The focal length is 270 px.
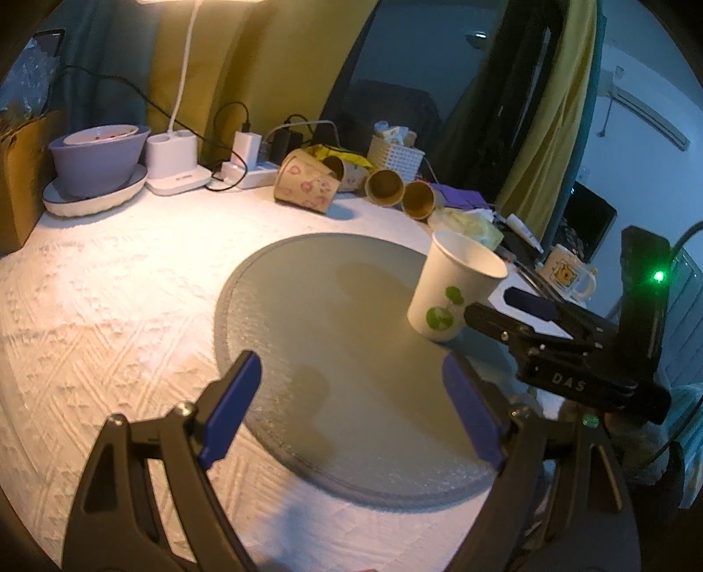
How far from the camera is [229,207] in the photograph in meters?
0.325

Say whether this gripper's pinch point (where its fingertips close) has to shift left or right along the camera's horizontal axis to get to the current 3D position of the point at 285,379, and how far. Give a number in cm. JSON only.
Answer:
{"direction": "left", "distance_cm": 4.1}

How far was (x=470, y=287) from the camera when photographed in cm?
18.8

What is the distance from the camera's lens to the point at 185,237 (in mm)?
244

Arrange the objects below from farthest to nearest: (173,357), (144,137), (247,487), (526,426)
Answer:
(144,137), (173,357), (247,487), (526,426)

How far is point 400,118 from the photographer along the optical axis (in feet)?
2.282

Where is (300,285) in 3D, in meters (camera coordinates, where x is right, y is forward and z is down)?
(-0.045, 0.241, 0.001)

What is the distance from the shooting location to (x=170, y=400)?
0.120 meters

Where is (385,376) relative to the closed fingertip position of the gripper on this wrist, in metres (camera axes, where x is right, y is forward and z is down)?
(0.026, 0.057, 0.032)

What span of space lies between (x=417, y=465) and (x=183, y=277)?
0.750 feet

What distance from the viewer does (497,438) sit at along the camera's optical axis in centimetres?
6.4

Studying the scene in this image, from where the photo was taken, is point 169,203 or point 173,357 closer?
point 173,357

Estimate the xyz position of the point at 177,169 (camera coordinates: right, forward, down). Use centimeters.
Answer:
(-26.6, 32.5, -17.8)

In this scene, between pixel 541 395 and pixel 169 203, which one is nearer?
pixel 541 395

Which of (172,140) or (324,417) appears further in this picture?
(172,140)

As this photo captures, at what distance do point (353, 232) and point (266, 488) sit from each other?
322mm

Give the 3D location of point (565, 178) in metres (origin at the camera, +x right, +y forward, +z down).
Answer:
(0.979, 0.860, -0.483)

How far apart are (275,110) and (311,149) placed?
0.409ft

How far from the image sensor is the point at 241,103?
0.337 meters

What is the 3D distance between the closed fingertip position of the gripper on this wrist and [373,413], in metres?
0.059

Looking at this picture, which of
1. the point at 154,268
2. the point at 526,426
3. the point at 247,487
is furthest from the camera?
the point at 154,268

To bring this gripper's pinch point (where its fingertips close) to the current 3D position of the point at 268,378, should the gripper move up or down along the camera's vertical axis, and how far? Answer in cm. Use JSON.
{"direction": "down", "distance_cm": 2.4}

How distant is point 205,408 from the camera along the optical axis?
7.3cm

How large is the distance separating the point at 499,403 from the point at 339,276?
0.683ft

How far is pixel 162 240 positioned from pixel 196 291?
92 mm

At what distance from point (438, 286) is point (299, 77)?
44.1 cm

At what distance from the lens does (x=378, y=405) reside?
166mm
